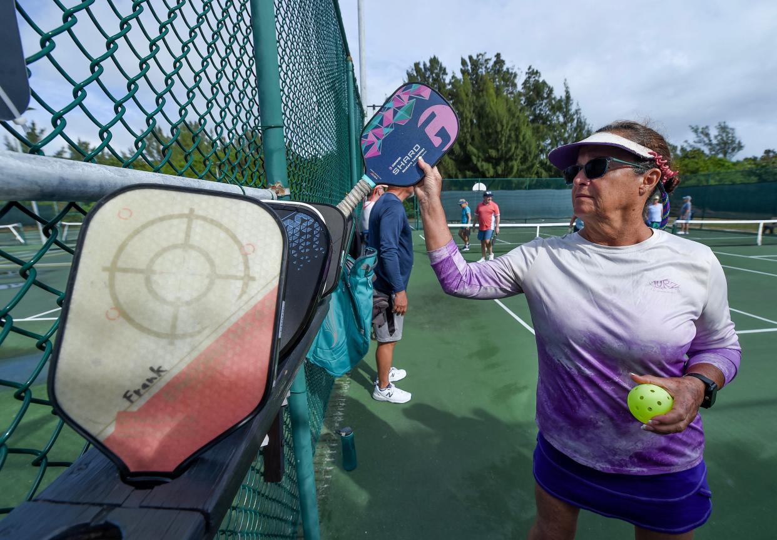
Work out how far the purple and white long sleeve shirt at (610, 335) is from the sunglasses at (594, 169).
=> 37.1 centimetres
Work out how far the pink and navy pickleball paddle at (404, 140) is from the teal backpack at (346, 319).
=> 80.0 centimetres
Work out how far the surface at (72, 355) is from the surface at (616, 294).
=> 96.1 centimetres
